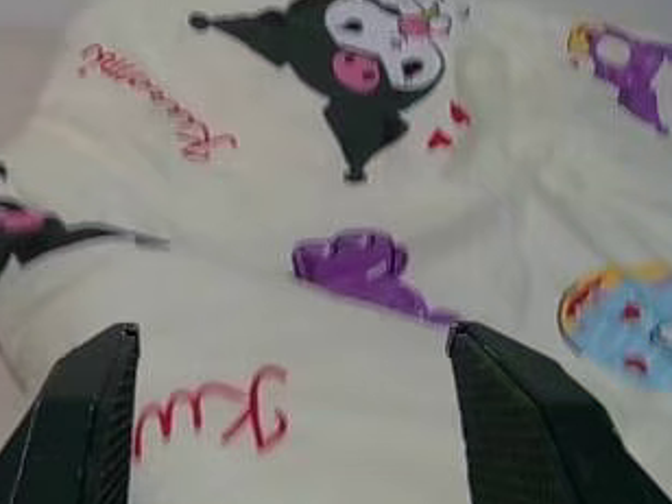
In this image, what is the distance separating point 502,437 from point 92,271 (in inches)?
15.15

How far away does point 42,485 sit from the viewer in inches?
2.88

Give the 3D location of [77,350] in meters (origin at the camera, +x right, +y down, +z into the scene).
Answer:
(-0.029, 0.011, 0.097)

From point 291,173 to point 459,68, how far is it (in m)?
0.203

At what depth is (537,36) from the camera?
82.9 cm

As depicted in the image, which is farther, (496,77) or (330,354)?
(496,77)

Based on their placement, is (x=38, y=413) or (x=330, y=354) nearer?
(x=38, y=413)

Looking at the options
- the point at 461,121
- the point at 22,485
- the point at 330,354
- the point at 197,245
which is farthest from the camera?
the point at 461,121

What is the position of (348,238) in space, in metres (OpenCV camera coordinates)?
(0.006, -0.009, 0.597)

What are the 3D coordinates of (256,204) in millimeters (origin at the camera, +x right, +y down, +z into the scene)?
(-58, -35, 626)

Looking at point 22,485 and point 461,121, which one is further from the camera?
point 461,121

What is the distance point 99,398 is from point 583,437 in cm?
4.6

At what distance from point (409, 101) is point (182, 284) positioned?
353 mm

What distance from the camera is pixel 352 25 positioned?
783 mm

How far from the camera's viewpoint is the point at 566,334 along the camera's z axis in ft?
1.853

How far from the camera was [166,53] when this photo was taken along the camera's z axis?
2.361 feet

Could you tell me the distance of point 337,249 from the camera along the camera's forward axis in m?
0.585

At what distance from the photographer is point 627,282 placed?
613 millimetres

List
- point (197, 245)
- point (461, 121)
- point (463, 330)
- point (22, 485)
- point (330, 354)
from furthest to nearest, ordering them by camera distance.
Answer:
point (461, 121) > point (197, 245) > point (330, 354) > point (463, 330) > point (22, 485)

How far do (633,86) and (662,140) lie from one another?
0.212ft

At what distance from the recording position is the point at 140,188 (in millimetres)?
606

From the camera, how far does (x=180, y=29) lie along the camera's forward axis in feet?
2.431

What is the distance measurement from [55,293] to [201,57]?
32.9cm
